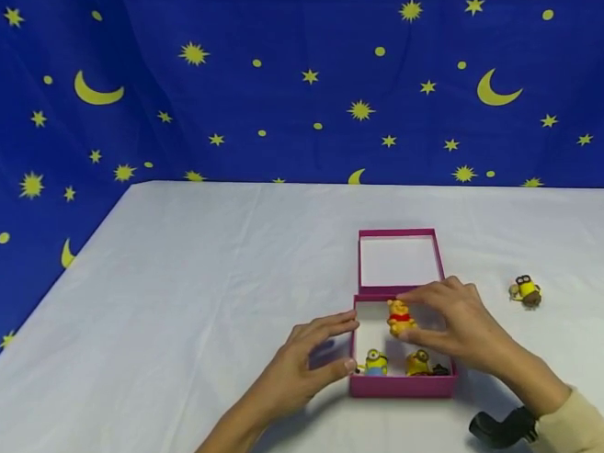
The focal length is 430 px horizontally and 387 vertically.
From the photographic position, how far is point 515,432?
1.367 feet

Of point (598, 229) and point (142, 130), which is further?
point (142, 130)

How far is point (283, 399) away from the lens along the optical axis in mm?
441

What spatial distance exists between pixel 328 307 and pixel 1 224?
1.374 feet

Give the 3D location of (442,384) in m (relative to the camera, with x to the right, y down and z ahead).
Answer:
(0.163, 0.204, 0.503)

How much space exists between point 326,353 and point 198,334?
177mm

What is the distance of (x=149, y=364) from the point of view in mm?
596

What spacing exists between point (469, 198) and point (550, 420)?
1.482ft

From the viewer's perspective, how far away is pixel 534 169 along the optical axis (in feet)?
2.367

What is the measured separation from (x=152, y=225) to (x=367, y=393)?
1.573 feet

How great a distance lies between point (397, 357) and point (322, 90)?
45.7 cm

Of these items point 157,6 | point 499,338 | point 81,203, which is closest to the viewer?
point 499,338

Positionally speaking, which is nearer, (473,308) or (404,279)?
(473,308)

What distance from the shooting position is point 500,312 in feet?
1.885

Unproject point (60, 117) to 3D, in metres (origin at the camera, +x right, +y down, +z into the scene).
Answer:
(-0.353, -0.181, 0.694)

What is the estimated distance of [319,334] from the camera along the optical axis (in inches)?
19.08

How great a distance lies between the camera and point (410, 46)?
61.2 centimetres

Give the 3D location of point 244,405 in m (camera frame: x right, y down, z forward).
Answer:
(-0.052, 0.190, 0.446)

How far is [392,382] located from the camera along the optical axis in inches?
20.04

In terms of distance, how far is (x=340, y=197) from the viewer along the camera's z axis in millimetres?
789

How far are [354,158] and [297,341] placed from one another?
0.418 metres

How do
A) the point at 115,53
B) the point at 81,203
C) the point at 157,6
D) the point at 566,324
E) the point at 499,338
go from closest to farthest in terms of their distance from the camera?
the point at 499,338
the point at 566,324
the point at 157,6
the point at 115,53
the point at 81,203

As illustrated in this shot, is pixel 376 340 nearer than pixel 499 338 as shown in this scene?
No
